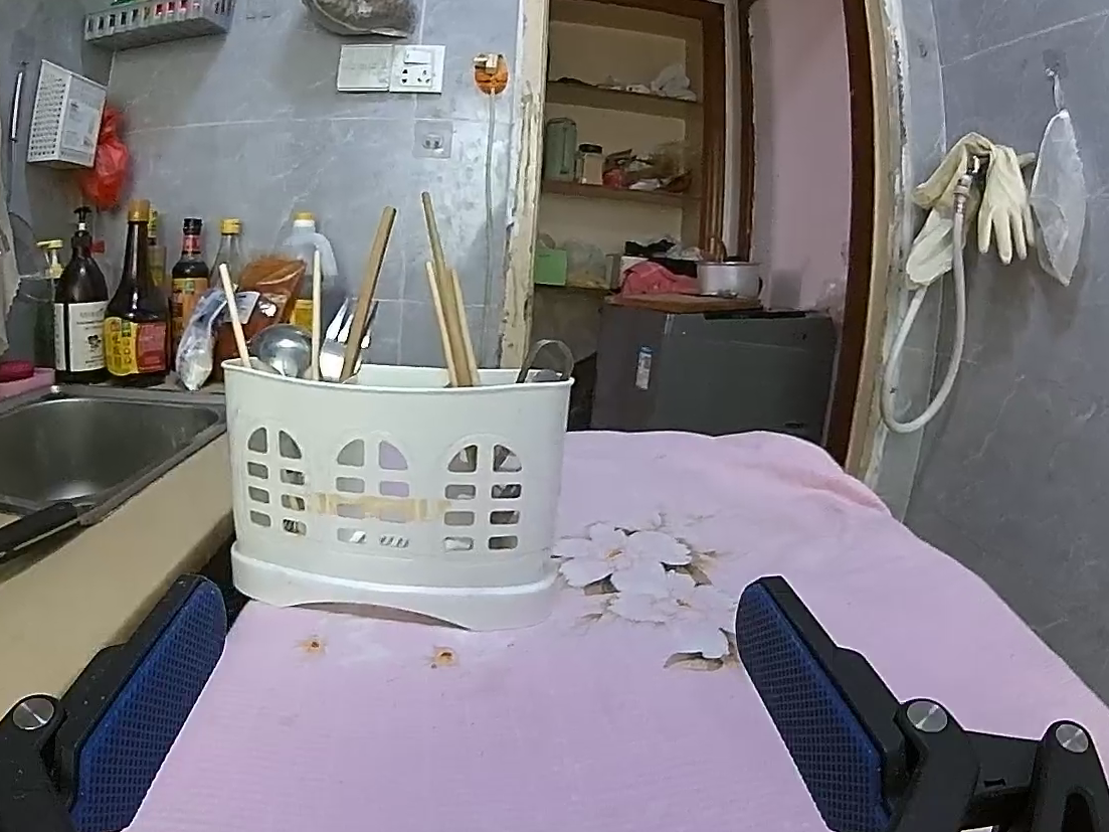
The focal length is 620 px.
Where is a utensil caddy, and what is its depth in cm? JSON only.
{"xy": [407, 491], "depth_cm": 29.3}
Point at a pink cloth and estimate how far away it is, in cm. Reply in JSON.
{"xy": [379, 809], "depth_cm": 18.0}
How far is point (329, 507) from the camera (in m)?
0.300
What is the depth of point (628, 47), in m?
2.098
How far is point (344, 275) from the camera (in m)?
0.955
